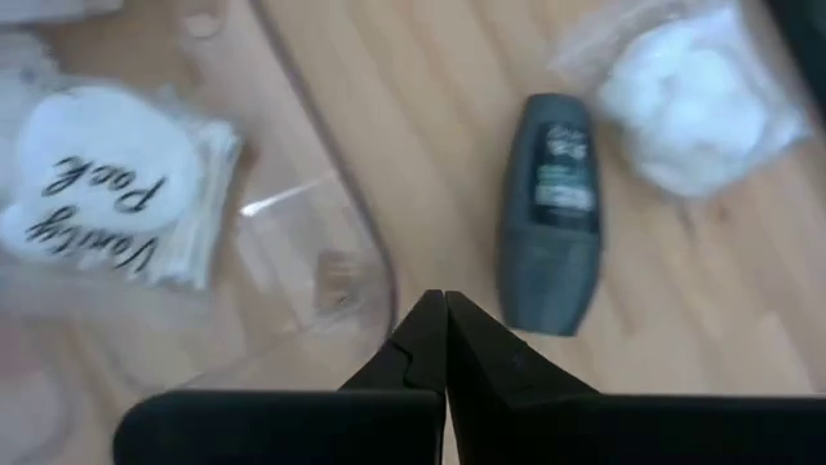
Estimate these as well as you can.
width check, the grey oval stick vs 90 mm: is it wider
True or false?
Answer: False.
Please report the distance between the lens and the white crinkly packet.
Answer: 192 mm.
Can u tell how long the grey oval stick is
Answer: 107 mm.
